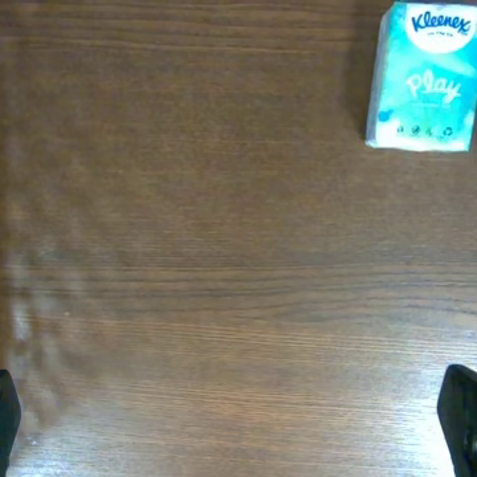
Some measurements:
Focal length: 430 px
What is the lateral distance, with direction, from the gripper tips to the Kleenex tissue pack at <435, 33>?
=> right by 108 millimeters
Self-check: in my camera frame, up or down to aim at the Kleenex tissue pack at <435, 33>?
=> up
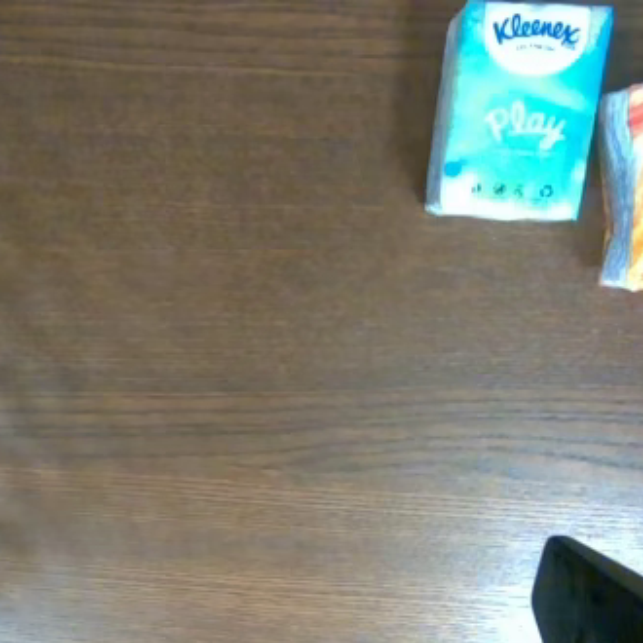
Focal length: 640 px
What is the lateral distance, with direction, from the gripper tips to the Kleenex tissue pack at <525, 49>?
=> right by 106 millimeters
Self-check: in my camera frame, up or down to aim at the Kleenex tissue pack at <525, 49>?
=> up
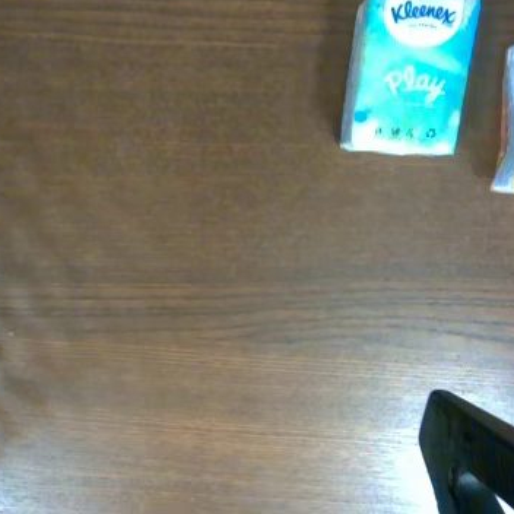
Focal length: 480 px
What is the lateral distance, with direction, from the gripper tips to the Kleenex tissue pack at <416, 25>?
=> right by 108 millimeters
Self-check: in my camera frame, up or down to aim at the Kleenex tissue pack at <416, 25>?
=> up
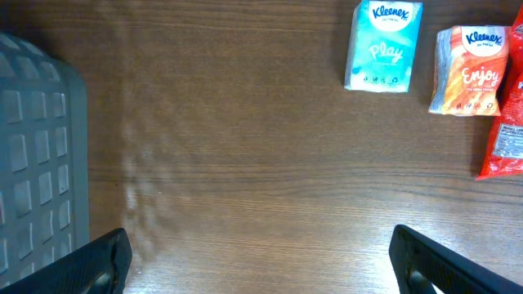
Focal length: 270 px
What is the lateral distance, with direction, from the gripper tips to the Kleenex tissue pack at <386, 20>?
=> right by 106 millimeters
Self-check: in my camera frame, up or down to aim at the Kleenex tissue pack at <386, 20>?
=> up
